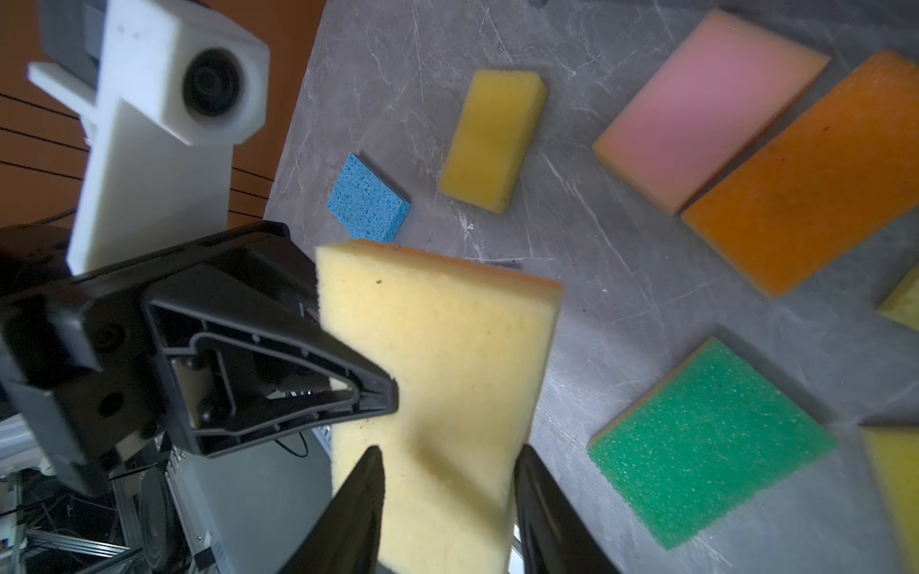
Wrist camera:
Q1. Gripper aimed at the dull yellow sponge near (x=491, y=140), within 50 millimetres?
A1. No

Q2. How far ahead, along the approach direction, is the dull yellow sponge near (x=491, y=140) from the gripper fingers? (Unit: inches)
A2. 9.8 inches

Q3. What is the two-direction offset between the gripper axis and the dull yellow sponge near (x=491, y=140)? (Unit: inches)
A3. 1.7 inches to the right and 2.4 inches up

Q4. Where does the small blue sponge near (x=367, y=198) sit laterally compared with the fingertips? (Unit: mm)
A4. 95 millimetres to the left

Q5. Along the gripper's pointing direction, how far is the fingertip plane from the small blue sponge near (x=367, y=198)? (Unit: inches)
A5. 13.0 inches

